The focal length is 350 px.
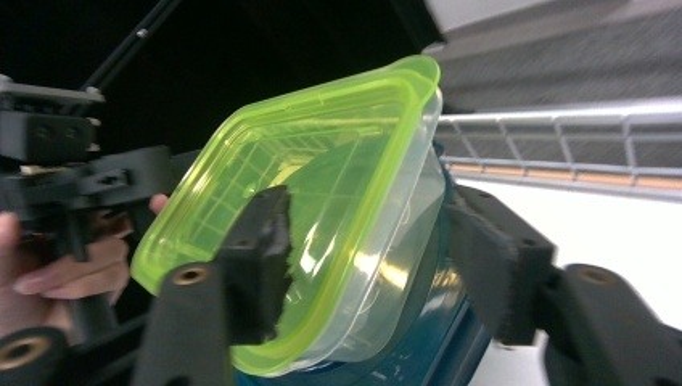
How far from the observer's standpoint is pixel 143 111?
3.310 ft

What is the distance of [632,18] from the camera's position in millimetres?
1221

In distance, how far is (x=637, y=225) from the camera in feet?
0.521

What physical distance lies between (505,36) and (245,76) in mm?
1176

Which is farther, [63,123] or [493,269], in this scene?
[63,123]

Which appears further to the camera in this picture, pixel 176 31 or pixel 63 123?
pixel 176 31

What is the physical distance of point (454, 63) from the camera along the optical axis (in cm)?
172.4

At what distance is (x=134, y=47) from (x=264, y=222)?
3.618ft

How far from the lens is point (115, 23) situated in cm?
93.2

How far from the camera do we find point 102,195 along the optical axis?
174mm

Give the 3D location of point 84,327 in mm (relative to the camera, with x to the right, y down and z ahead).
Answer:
(-168, 89, 228)

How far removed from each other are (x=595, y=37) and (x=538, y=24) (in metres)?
0.267

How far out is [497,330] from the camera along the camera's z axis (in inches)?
3.15

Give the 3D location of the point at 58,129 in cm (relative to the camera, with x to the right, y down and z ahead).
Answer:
(-18.6, -4.2, 22.9)

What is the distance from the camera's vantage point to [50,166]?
22.8 cm

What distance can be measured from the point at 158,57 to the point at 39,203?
1.006m

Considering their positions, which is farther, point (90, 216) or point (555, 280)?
point (90, 216)

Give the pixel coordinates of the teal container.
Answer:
(427,322)

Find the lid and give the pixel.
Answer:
[322, 176]
